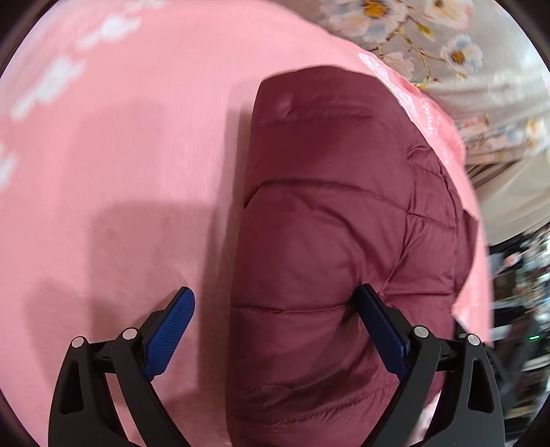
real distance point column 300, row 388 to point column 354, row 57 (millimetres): 585
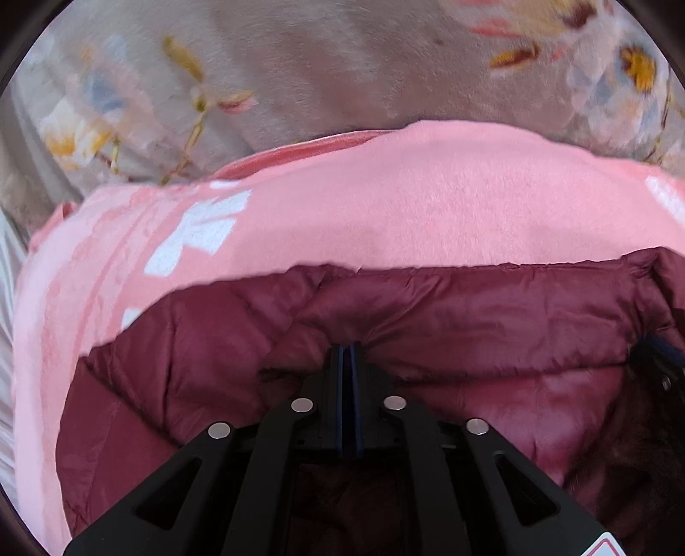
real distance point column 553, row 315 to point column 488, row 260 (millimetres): 46
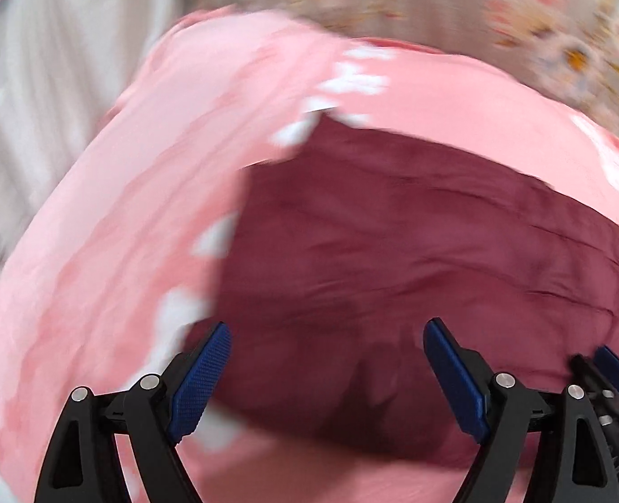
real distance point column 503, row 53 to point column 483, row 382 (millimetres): 694
